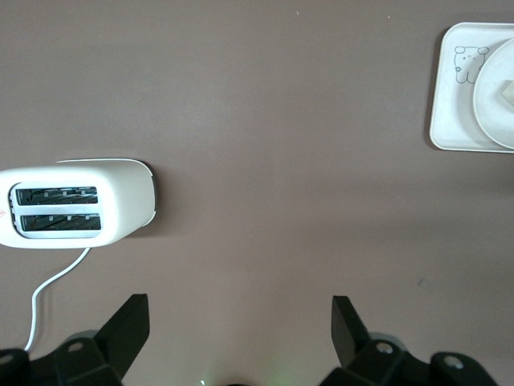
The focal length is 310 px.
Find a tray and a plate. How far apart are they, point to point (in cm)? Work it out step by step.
Tray: pixel (450, 121), depth ≈ 57.7 cm
Plate: pixel (491, 108), depth ≈ 57.0 cm
Offset in the image plane ≈ 7.6 cm
Depth offset = 57.7 - 57.0 = 0.7 cm
Total distance = sqrt(offset in the image plane^2 + depth offset^2) = sqrt(7.6^2 + 0.7^2) = 7.6 cm
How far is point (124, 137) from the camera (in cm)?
60.8
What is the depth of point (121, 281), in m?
0.658
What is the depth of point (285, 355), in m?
0.673
